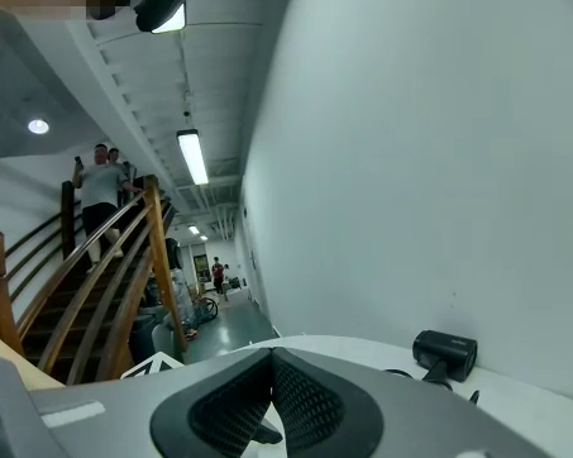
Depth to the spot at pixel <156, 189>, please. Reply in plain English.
Roughly 2.25 m from the viewpoint.
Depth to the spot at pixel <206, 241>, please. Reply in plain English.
Roughly 4.40 m from the viewpoint.
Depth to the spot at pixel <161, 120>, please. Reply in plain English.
Roughly 1.67 m from the viewpoint.
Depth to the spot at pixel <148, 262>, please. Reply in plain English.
Roughly 1.90 m from the viewpoint.
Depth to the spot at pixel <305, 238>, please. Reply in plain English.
Roughly 1.03 m from the viewpoint.
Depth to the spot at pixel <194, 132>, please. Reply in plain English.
Roughly 1.61 m from the viewpoint.
